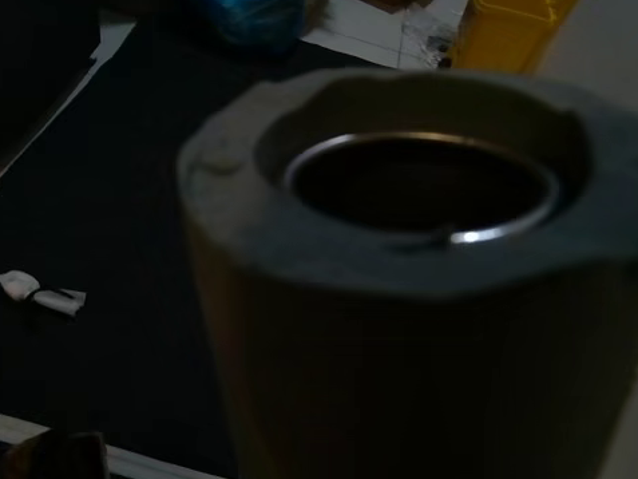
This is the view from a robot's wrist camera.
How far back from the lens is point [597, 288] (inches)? 2.6 in
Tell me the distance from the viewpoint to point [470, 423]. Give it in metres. 0.073 m
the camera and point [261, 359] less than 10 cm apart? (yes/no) Yes
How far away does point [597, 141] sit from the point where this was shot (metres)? 0.083 m
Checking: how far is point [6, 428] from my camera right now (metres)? 0.718 m
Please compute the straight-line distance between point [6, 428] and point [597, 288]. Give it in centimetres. 83.4 cm
